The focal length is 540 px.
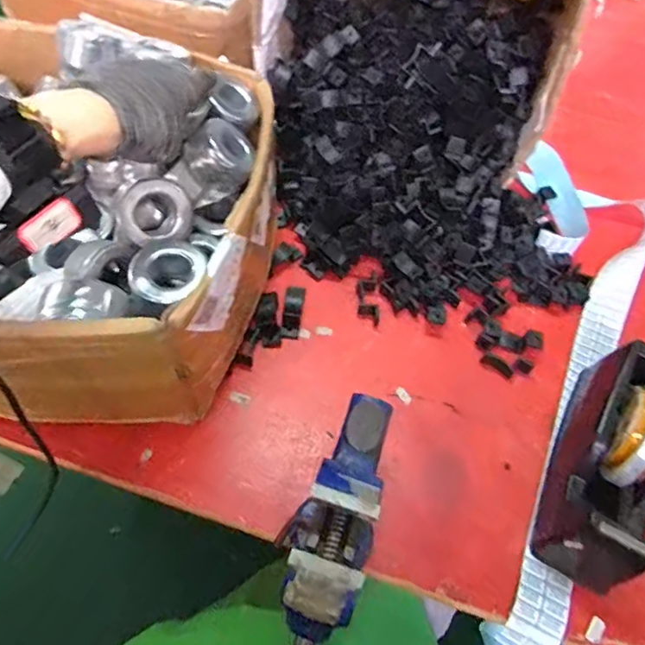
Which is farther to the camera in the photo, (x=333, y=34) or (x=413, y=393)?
(x=333, y=34)

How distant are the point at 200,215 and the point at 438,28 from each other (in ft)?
1.27

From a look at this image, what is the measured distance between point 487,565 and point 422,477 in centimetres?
8.9

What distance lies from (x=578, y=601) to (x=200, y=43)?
0.69m

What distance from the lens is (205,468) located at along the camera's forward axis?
1.678 feet

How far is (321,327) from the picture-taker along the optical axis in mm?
583

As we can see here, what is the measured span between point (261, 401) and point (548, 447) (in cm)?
28.7

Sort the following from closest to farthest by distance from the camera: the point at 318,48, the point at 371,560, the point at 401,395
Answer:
1. the point at 371,560
2. the point at 401,395
3. the point at 318,48

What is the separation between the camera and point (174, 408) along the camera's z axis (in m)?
0.48

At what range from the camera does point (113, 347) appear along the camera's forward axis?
39.0 centimetres

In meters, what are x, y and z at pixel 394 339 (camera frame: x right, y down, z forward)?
(0.078, 0.018, 0.587)

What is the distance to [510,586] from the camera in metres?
0.47

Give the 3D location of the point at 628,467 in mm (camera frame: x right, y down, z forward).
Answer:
(248, 116, 439)

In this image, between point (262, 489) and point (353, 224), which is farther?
point (353, 224)

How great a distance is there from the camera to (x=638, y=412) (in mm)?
442

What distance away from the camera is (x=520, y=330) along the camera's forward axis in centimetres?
58.5

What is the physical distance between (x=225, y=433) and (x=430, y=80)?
454 mm

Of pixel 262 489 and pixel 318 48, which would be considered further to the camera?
pixel 318 48

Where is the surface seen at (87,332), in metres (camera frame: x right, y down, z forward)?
(-0.161, 0.006, 0.378)

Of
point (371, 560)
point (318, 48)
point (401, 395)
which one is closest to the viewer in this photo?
point (371, 560)

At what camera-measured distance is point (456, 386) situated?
0.57m

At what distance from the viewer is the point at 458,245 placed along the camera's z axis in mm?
603

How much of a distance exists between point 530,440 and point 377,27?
0.51 m
